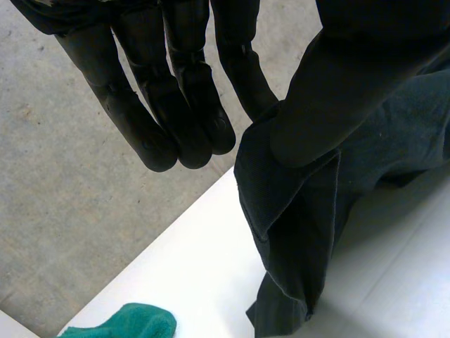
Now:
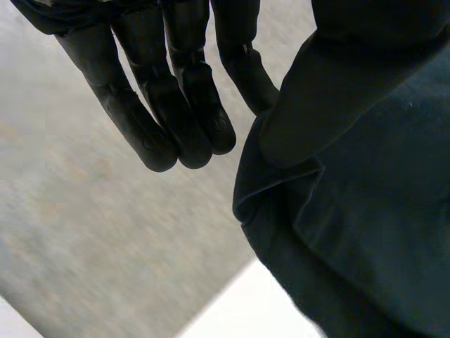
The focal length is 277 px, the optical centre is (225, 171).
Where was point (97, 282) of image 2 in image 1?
[19, 228]
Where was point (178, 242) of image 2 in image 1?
[107, 188]
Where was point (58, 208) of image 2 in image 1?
out of view
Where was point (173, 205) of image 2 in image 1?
[100, 151]
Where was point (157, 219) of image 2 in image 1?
[83, 164]
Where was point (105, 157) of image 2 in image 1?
[18, 96]
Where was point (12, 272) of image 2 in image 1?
out of view
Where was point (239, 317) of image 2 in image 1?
[164, 255]
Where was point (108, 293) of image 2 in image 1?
[33, 239]
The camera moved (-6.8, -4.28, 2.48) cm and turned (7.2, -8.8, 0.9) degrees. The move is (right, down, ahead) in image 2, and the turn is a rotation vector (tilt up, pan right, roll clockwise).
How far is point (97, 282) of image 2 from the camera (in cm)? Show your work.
In image 1: (19, 228)
Lens distortion: small
With the camera's turn undone = (19, 228) rotated by (-7.2, 8.8, -0.9) degrees = (74, 261)
Shift in x = 74 - 97 = -23 px
Pixels from centre = 74 - 225 = -151 px
Depth = (focal length · move right - pixels from centre · move ahead) / shift = (277 · (-6.8) - (-151) · 2.48) / (-23) = (-1883.6 - (-374.48)) / (-23) = -1509.12 / (-23) = 65.6 cm
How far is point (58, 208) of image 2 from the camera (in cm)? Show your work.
In image 1: out of view, so can't triangulate
Estimated depth ≈ 59.7 cm
